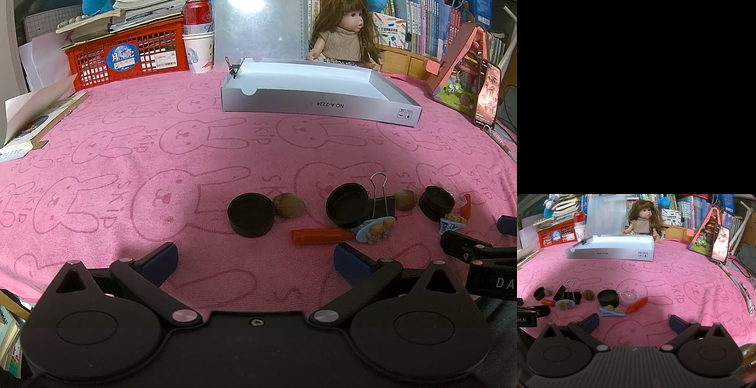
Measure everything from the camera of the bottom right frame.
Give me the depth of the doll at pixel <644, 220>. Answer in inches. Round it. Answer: 19 in
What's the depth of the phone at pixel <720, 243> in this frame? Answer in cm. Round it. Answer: 32 cm
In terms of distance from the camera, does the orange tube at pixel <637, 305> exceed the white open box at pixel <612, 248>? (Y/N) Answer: N
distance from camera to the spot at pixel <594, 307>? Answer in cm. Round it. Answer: 17 cm
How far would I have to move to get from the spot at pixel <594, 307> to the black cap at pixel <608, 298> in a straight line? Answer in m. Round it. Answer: 0.03 m
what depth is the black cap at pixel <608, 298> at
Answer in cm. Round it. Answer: 17 cm
